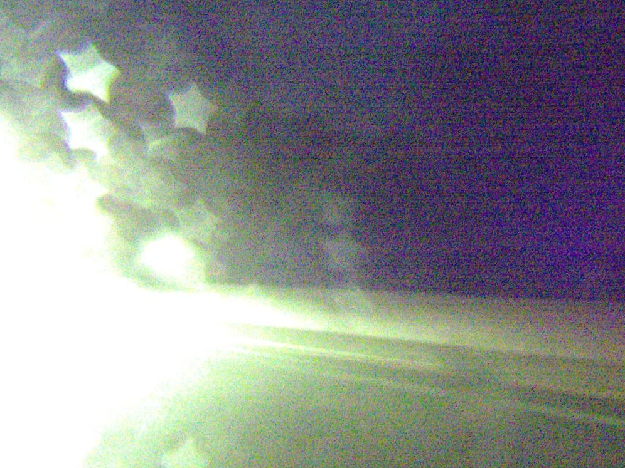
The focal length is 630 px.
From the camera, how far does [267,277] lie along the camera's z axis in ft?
34.1

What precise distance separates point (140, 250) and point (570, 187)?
82.1ft

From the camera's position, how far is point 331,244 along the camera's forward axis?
40.5ft

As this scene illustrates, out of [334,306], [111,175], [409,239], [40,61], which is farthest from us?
[409,239]

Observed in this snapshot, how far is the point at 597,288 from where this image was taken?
6.73m

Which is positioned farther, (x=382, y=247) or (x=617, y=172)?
(x=617, y=172)

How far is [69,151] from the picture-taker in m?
4.23

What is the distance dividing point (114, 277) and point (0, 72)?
12338 millimetres

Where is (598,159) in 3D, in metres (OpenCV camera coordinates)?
(15.55, -3.94, 32.69)

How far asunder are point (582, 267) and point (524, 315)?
182cm

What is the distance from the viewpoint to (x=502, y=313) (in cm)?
687

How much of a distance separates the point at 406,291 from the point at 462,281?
2.67 feet

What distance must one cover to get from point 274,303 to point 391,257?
2267 mm

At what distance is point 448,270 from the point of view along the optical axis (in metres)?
9.07

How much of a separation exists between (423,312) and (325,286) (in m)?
1.79

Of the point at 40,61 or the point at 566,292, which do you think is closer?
the point at 40,61

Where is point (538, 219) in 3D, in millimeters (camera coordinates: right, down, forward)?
(13763, -844, 36993)

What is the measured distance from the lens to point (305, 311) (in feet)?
30.3

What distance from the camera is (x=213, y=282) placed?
11.1 meters

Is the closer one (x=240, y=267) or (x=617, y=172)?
(x=240, y=267)

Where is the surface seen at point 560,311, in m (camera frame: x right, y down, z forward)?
(2.61, 0.79, 6.37)

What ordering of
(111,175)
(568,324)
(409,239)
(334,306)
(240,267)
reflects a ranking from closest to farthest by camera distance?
(111,175) → (568,324) → (334,306) → (409,239) → (240,267)

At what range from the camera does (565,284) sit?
7016 mm
